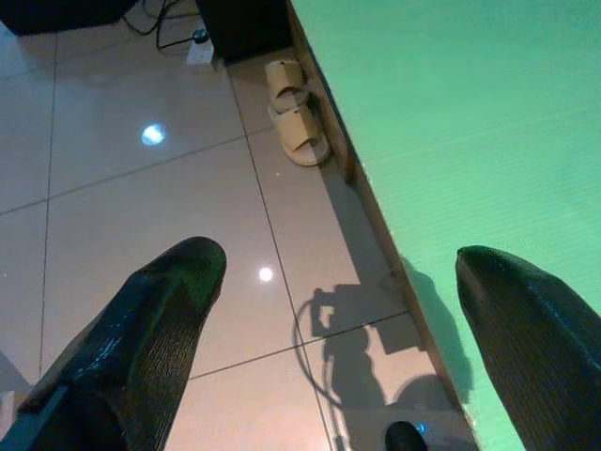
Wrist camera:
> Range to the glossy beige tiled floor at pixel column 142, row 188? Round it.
92 centimetres.
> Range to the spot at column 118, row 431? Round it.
6 centimetres.
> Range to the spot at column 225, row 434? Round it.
69 centimetres.
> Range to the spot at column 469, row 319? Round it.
10 centimetres.
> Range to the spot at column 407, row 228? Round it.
20 centimetres.
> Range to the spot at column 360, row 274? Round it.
78 centimetres.
